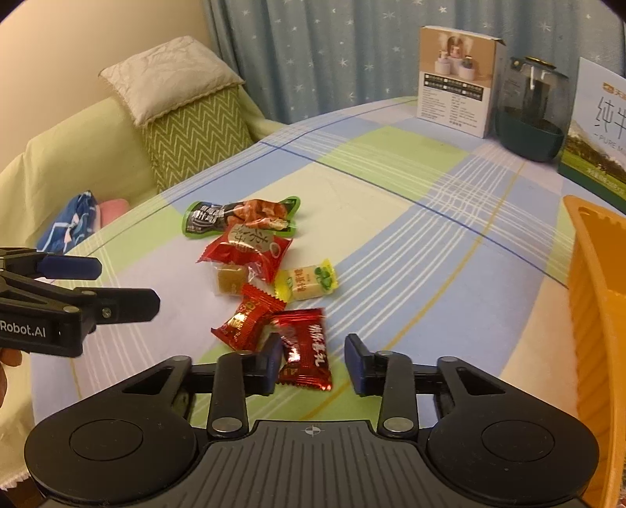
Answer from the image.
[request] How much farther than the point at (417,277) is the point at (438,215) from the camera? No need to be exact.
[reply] 5 centimeters
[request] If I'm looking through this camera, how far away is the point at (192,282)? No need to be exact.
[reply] 23 centimeters
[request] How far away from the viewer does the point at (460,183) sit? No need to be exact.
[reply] 30 centimeters
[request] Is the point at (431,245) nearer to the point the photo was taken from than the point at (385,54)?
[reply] yes
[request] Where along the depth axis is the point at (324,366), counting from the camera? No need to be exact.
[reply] 16 centimeters
